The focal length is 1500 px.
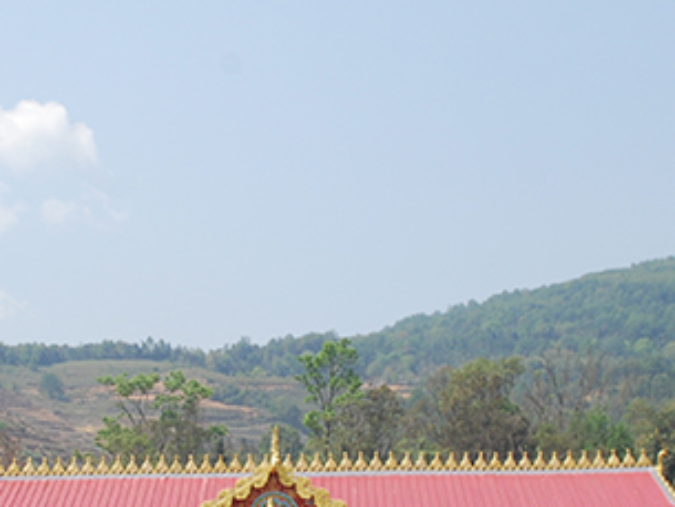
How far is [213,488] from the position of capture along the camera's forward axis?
26882 millimetres

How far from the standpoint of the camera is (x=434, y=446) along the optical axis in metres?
79.7

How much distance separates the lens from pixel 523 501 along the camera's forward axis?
26.5 metres

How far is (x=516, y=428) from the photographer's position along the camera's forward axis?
8019cm

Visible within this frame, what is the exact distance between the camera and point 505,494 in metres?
26.8

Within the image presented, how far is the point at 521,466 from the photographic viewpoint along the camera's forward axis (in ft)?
90.9

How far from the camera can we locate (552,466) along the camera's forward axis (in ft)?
91.2

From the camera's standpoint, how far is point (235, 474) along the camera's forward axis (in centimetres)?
2729

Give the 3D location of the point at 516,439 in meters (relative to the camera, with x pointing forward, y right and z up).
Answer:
(80.08, 9.50, -9.93)
